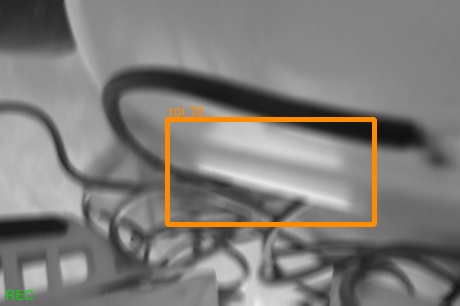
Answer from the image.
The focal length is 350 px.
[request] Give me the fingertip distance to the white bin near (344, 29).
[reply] Approx. 8.8 centimeters
